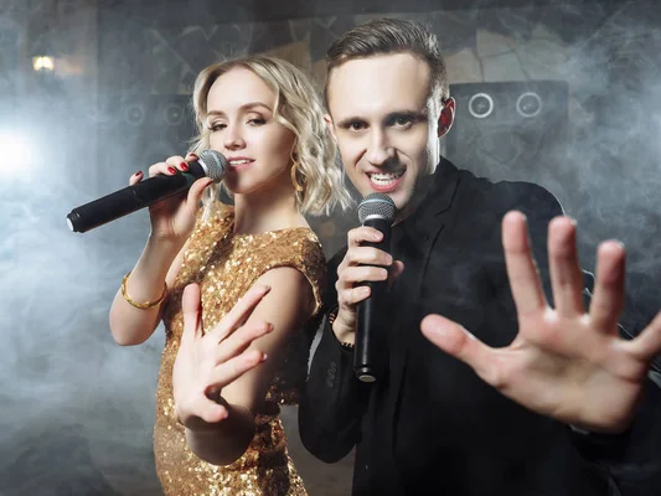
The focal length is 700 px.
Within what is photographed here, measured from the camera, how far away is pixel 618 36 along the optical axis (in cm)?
157

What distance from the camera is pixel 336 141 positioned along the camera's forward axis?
4.19ft

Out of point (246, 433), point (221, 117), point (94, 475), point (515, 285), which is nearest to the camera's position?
point (515, 285)

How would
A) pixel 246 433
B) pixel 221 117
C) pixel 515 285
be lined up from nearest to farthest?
pixel 515 285 → pixel 246 433 → pixel 221 117

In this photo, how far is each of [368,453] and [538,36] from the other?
984 millimetres

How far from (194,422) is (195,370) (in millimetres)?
76

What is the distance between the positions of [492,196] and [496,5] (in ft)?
1.96

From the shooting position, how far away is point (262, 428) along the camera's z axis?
1.29 m

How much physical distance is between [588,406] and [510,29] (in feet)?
3.36

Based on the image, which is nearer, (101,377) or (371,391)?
(371,391)

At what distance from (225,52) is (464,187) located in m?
0.73

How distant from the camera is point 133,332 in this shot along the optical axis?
1.42 meters

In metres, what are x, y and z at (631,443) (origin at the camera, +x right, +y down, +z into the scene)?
(0.40, 0.26, 0.93)

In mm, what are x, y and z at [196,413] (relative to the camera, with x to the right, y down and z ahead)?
(-185, 229, 963)

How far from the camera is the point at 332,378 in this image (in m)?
1.22

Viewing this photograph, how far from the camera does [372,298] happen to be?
39.8 inches

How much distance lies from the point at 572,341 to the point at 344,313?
40 centimetres

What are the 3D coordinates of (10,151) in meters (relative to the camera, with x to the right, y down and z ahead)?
(-0.88, -0.27, 1.93)

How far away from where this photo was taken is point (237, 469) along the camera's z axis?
50.8 inches

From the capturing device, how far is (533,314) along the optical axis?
78 centimetres

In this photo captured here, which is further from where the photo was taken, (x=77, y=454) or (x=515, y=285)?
(x=77, y=454)

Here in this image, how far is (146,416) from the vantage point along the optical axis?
191 cm
